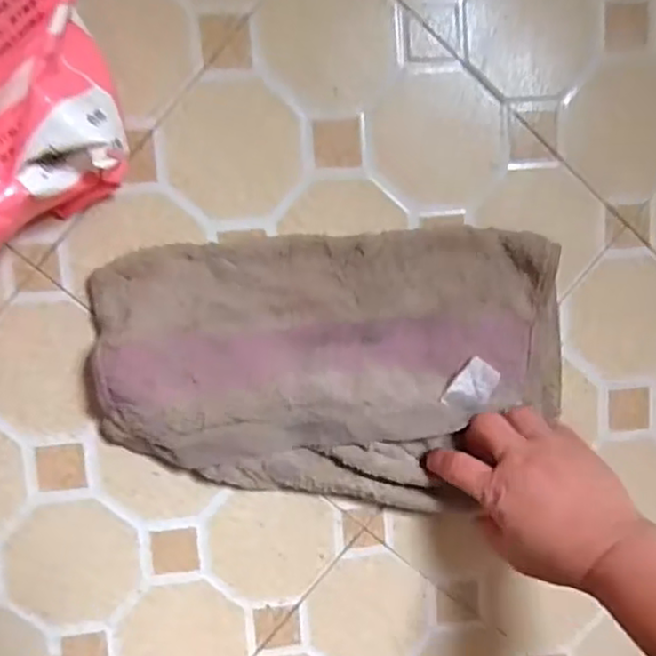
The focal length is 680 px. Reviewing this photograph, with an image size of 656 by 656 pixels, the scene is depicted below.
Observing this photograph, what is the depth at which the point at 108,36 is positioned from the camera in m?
0.43

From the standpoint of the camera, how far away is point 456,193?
481mm

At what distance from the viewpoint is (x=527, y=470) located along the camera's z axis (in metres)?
0.42

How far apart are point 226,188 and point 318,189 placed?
0.06 metres

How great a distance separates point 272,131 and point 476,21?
15.9 centimetres

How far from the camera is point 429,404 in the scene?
18.37 inches

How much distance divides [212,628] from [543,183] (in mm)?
404

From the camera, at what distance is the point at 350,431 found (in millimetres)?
466

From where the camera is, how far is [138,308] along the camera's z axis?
44.5 cm

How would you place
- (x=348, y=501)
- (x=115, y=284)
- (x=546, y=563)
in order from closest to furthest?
(x=546, y=563)
(x=115, y=284)
(x=348, y=501)

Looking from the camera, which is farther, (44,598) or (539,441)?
(44,598)

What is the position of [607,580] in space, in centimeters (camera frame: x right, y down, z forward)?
(15.4, 13.9, 37.4)

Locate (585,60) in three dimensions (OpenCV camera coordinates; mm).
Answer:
(182, -189, 478)

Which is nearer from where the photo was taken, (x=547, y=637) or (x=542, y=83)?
(x=542, y=83)

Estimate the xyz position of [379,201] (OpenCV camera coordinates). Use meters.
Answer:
(0.036, -0.089, 0.477)

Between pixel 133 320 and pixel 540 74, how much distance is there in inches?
12.92

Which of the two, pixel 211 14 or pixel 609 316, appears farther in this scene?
pixel 609 316

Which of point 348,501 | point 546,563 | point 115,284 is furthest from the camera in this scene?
point 348,501

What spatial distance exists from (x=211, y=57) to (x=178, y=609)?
39.0 centimetres

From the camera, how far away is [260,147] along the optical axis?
466mm

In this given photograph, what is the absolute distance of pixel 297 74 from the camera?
1.510ft

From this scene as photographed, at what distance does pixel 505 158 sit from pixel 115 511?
37.4cm

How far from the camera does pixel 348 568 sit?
50.9cm
